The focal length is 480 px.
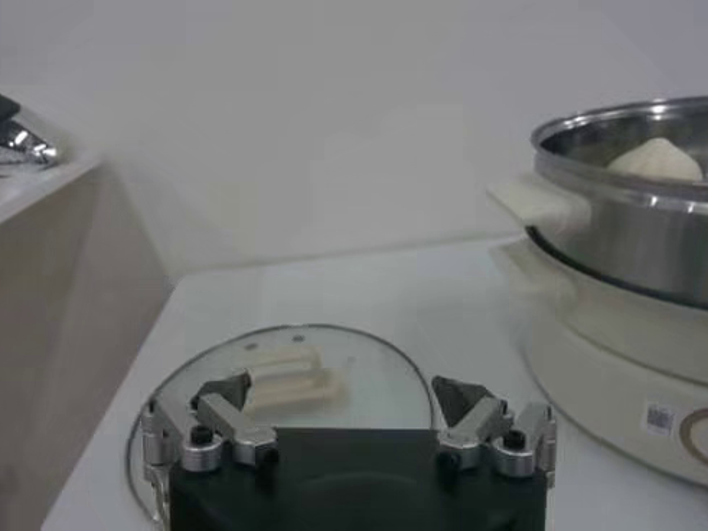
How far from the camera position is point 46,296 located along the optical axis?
0.739 meters

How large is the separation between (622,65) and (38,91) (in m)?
0.782

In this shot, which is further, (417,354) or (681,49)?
(681,49)

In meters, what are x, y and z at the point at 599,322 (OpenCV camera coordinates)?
(0.173, 0.040, 0.344)

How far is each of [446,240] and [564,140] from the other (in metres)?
0.316

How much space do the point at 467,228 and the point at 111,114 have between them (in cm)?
53.8

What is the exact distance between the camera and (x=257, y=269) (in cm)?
72.6

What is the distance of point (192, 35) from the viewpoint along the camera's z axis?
1.956ft

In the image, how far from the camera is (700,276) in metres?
0.278

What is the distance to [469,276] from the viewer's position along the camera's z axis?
641 mm

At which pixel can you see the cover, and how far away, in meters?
(280, 352), 0.424 meters

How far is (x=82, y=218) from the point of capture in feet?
2.260

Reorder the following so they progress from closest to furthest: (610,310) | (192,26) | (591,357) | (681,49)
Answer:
(610,310) < (591,357) < (192,26) < (681,49)

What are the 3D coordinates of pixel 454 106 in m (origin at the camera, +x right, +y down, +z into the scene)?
(0.137, -0.218, 0.658)

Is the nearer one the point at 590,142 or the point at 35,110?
the point at 590,142

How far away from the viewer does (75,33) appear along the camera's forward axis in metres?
0.585

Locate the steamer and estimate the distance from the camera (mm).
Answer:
(669, 218), 277 mm

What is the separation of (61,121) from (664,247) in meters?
0.704

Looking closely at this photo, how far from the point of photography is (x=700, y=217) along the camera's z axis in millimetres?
267
